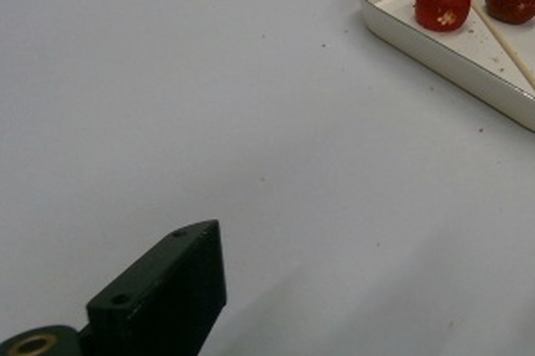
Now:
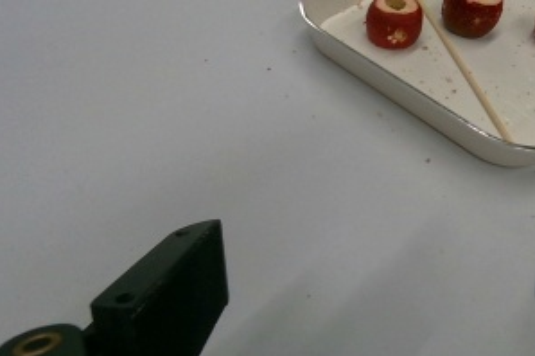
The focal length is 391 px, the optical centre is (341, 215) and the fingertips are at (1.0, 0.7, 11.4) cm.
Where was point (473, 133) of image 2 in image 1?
[524, 100]
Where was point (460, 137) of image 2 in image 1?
[511, 108]
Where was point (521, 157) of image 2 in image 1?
out of view
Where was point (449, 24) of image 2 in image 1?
[494, 10]
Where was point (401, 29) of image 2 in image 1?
[450, 11]
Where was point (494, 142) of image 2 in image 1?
out of view
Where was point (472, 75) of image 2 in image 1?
[517, 56]
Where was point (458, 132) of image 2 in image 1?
[509, 101]
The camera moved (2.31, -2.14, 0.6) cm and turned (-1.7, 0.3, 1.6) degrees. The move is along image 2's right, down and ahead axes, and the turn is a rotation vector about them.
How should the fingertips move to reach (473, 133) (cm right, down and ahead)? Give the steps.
Match in image 1: (524, 100)
Lens distortion: small
Without the rotation = (524, 100) rotated by (1.7, -0.3, -1.6) degrees = (520, 82)
Shift in y = 82 − 133 = -51 px
Pixels from centre = 82 − 215 = -133 px
Depth = (focal length × move down − pixels from centre × move ahead) ÷ shift = (391 × (-2.14) − (-133) × 0.6) ÷ (-51) = (-836.74 − (-79.8)) ÷ (-51) = -756.94 ÷ (-51) = 14.8 cm
Right of the camera = (x − centre x) × depth ÷ focal length = (473 − 341) × 14.8 ÷ 391 = 5.0 cm
Down from the camera = (y − centre y) × depth ÷ focal length = (133 − 215) × 14.8 ÷ 391 = -3.1 cm
From the fingertips = (right, down, depth) − fingertips = (5.0, -3.1, 14.8) − (1.0, 0.7, 11.4) = (4.0, -3.8, 3.4) cm
Would the fingertips close on that exact spot? no
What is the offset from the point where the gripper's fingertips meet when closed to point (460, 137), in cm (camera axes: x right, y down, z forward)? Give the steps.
Match in image 1: (511, 108)
Lens distortion: small
Without the rotation = (511, 108) rotated by (1.7, -0.3, -1.6) degrees = (507, 91)
Shift in x = 507 − 460 = 47 px
Pixels from centre = 507 − 341 = 166 px
Depth = (focal length × move right − pixels from centre × move ahead) ÷ shift = (391 × 2.31 − 166 × 0.6) ÷ 47 = (903.21 − 99.6) ÷ 47 = 803.61 ÷ 47 = 17.1 cm
Right of the camera = (x − centre x) × depth ÷ focal length = (460 − 341) × 17.1 ÷ 391 = 5.2 cm
Down from the camera = (y − centre y) × depth ÷ focal length = (137 − 215) × 17.1 ÷ 391 = -3.4 cm
From the fingertips = (right, down, depth) − fingertips = (5.2, -3.4, 17.1) − (1.0, 0.7, 11.4) = (4.2, -4.1, 5.7) cm
Would the fingertips close on that exact spot? no
